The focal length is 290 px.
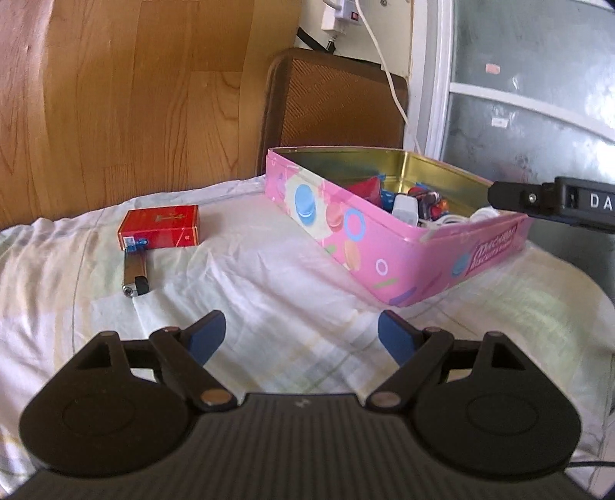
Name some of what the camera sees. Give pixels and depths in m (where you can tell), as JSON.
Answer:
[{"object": "pink tin", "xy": [388, 246], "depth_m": 0.213}, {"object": "lighter", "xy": [135, 275], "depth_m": 0.217}, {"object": "pale wrinkled cloth", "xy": [261, 277], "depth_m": 0.244}, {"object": "frosted glass door", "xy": [537, 96]}, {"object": "wooden panel", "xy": [127, 92], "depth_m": 0.319}, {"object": "red box", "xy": [160, 231], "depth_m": 0.272}]

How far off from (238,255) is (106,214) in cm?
23.3

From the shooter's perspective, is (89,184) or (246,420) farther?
(89,184)

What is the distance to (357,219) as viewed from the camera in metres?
0.240

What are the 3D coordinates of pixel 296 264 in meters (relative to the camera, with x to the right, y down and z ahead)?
(-0.003, 0.015, 0.265)

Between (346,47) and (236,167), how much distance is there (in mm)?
334

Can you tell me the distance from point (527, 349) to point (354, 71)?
0.538 meters

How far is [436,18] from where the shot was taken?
17.98 inches

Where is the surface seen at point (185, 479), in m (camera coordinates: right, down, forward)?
(-0.020, 0.041, 0.035)

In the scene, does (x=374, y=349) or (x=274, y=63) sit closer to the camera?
(x=374, y=349)

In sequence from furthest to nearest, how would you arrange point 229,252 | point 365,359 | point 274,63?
point 274,63, point 229,252, point 365,359

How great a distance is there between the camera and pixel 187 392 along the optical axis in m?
0.062

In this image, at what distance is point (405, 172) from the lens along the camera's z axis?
55.3 centimetres

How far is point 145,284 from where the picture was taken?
8.29 inches

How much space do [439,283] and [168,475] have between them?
0.243 m

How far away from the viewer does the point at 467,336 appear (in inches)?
7.38

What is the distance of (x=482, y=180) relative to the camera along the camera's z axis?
397mm

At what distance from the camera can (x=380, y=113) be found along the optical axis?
564 mm
